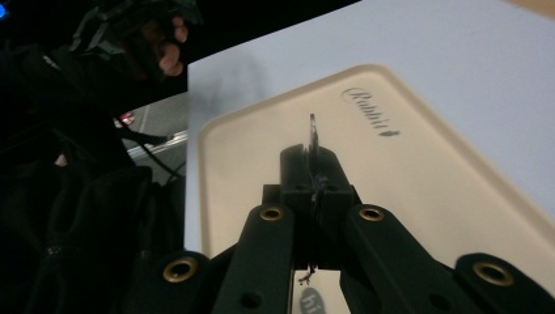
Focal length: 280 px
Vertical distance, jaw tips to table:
14.8 centimetres
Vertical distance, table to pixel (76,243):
3.9 centimetres
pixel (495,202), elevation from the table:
0.0 centimetres
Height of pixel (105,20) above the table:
16.2 centimetres
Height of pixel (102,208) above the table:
2.0 centimetres
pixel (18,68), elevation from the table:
13.3 centimetres
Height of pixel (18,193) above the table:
6.0 centimetres
